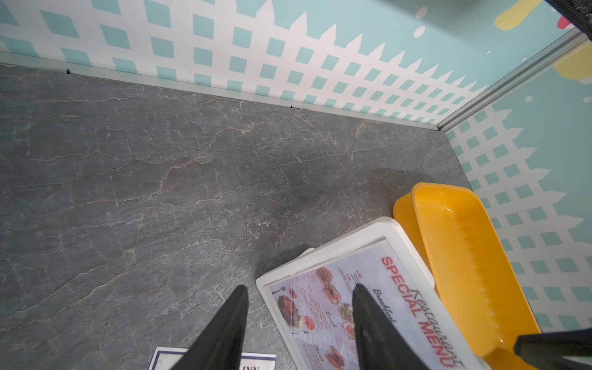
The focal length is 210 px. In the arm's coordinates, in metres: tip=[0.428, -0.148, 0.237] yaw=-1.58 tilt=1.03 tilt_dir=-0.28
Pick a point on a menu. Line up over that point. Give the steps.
Menu: at (311, 297)
Where the gripper would land: (230, 299)
Gap right in the picture ≈ 0.069 m
Gap up in the picture ≈ 0.002 m
Picture right, in the arm's axes = (cos(yaw), sin(yaw)) = (cos(-1.58), sin(-1.58)) = (-0.009, -1.000)
Picture up, in the arm's axes = (-sin(yaw), cos(yaw)) = (1.000, -0.009)
Move = gap right × picture right + gap up × picture up = 0.069 × (-0.009, -1.000) + 0.002 × (1.000, -0.009) = (0.001, -0.069) m
Target = tip + move = (0.428, -0.148) + (0.001, -0.069) = (0.429, -0.217) m
Distance to move = √(0.001² + (-0.069)²) = 0.069 m
Already lined up (within 0.02 m)? 0.069 ≥ 0.02, so no
